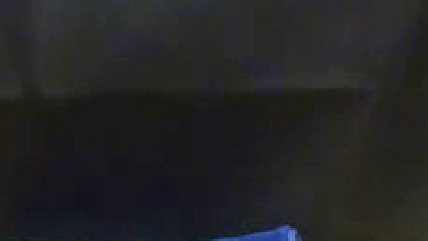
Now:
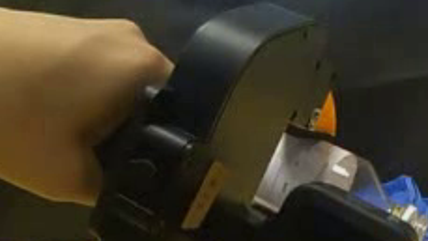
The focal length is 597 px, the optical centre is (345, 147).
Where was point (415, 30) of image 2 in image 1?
[336, 21]
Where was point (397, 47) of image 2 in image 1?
[304, 42]
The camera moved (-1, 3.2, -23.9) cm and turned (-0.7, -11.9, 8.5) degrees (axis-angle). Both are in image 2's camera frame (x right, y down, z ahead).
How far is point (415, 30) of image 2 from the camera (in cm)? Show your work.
Match in image 1: (336, 21)
Lens distortion: too large to triangulate
Depth by eye ≈ 73.0 cm
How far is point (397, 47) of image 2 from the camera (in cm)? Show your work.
Match in image 1: (304, 42)
Lens distortion: too large to triangulate
Depth by eye ≈ 73.5 cm
